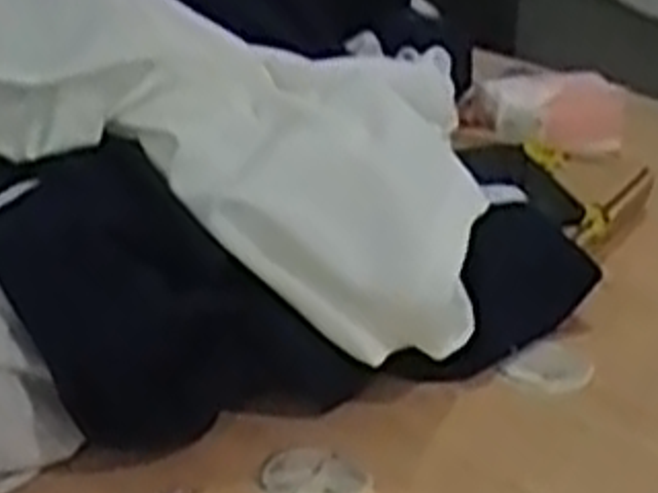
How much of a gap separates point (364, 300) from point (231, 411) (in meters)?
0.111

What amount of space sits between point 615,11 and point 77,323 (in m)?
1.705

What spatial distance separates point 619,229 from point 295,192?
13.93 inches

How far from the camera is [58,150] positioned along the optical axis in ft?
2.629

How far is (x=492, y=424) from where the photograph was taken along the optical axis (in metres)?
0.792

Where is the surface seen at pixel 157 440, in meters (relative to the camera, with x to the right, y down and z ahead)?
(-0.102, 0.115, 0.776)

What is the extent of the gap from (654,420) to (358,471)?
0.626 feet

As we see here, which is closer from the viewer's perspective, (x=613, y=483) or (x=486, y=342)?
(x=613, y=483)

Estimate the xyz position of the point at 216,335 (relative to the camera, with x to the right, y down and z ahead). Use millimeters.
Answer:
(-66, 53, 778)

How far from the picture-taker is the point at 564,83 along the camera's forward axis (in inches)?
47.30

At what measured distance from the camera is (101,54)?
2.618ft

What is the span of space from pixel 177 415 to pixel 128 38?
9.05 inches

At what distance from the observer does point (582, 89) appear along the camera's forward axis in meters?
1.202

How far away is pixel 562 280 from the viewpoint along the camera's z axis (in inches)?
35.66

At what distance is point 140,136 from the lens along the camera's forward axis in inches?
31.89

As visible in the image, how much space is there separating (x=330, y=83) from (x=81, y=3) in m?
0.162

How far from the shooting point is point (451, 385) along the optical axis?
840mm

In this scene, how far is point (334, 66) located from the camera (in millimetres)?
850

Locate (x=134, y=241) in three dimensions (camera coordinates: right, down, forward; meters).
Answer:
(-0.111, -0.003, 0.754)
